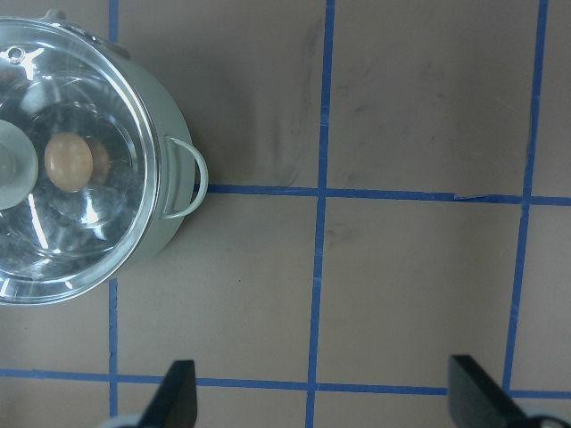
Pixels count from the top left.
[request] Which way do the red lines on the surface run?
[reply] The lines are blue, not red, and they run both up and down and side to side in a grid.
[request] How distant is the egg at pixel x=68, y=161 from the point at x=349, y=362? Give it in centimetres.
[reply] 38 centimetres.
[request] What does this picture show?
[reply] A pale pot with a clear lid sits at the left of a grey-brown surface marked with a grid of blue lines, with a brown egg-shaped object visible through the lid and two dark gripper fingers at the bottom edge.
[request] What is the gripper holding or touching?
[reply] Nothing that can be seen.
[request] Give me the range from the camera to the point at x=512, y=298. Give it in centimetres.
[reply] 49 centimetres.
